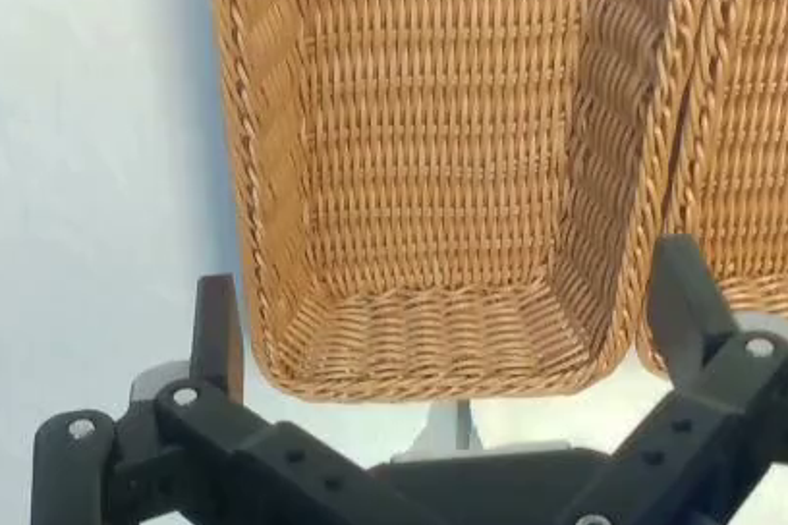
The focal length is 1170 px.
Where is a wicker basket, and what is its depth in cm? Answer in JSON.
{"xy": [454, 124], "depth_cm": 58.1}
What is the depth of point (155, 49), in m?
0.560
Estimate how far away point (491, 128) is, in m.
0.582
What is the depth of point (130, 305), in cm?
67.4
